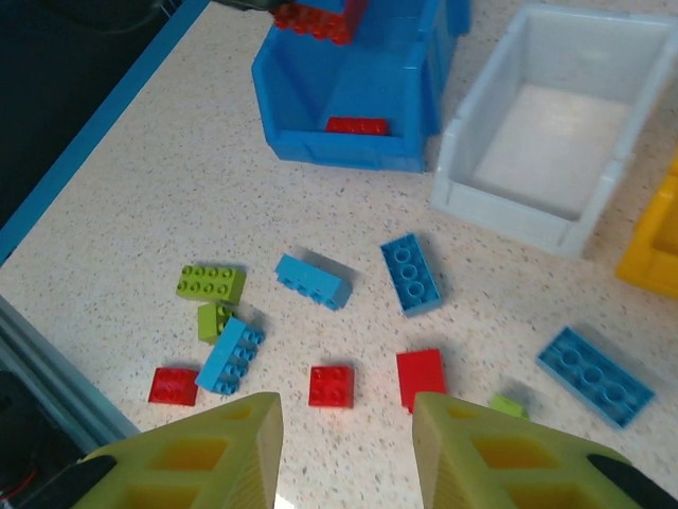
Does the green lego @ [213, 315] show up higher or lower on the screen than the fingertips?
higher

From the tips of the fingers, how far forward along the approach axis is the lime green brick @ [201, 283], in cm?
28.3

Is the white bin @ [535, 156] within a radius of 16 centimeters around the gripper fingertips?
no

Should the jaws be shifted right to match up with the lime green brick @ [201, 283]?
no

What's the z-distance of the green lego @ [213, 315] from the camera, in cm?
37.1

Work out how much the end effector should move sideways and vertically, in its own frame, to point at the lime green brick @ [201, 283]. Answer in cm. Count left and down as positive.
(13.8, 12.8)

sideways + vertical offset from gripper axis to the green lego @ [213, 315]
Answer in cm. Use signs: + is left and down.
(11.6, 13.7)

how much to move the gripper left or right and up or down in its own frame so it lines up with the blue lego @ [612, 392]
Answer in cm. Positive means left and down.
(-17.4, 12.3)

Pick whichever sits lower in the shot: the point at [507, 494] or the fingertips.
the point at [507, 494]

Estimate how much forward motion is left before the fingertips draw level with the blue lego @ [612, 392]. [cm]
13.3

